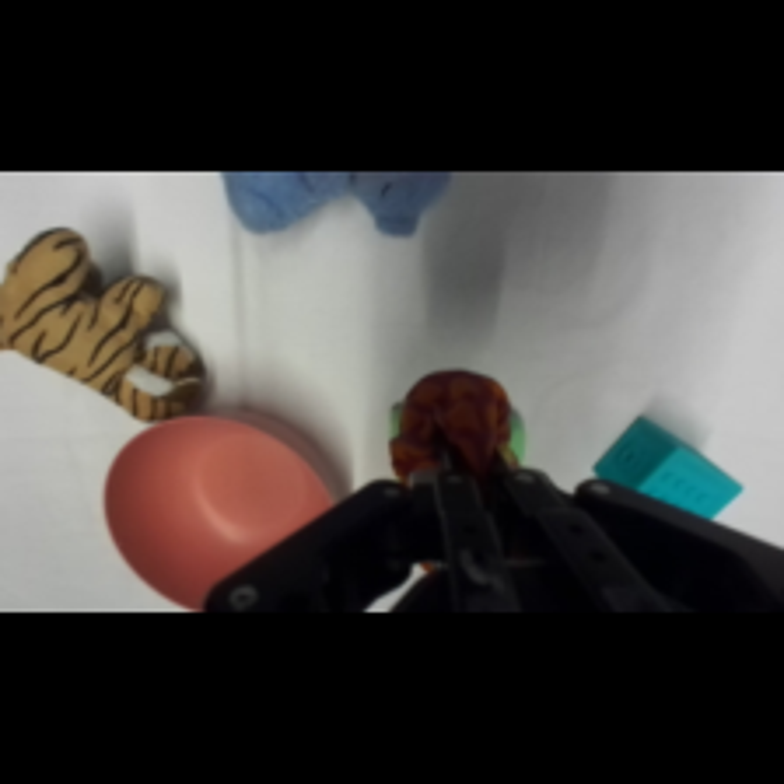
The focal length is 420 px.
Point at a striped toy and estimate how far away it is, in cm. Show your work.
Position in the image: (96, 327)
Endpoints: (79, 380), (133, 274)
Span in pixels = sqrt((133 - 79)^2 + (380 - 274)^2) = 119 px
Actual span ≈ 7.6 cm
Depth = focal length * actual span / span in pixels = 420 * 7.6 / 119 = 26.8 cm
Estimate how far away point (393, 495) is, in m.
0.111
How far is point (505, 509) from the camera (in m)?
0.116
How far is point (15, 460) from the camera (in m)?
0.368
